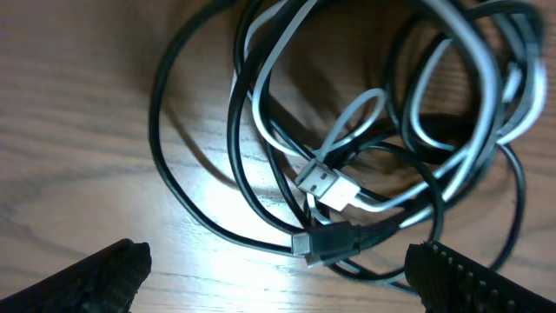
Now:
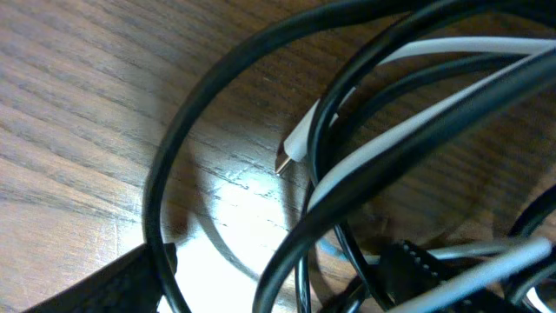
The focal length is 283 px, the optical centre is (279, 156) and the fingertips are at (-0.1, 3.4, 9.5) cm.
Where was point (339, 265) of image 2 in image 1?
[298, 156]
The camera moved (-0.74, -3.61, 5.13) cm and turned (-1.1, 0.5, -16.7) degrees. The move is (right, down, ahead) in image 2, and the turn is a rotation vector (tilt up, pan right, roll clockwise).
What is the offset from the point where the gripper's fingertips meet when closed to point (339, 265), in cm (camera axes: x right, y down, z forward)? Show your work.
In image 1: (298, 156)
Lens distortion: small
With the camera's turn undone = (298, 156) rotated by (1.1, -0.5, 16.7) degrees = (296, 156)
Shift in y = 156 - 265 = -109 px
Pixels from centre = 156 - 156 = 0 px
Depth = (focal length × move down - pixels from centre × move ahead) / shift = (283 × (-3.61) - 0 × 5.13) / (-109) = (-1021.63 - 0) / (-109) = -1021.63 / (-109) = 9.4 cm
Right of the camera = (x - centre x) × depth / focal length = (339 - 279) × 9.4 / 283 = 2.0 cm
Down from the camera = (y - centre y) × depth / focal length = (265 - 156) × 9.4 / 283 = 3.6 cm
From the fingertips = (right, down, depth) - fingertips = (2.0, 3.6, 9.4) - (-0.1, 3.4, 9.5) = (2.1, 0.2, -0.1) cm
Between the fingers? maybe
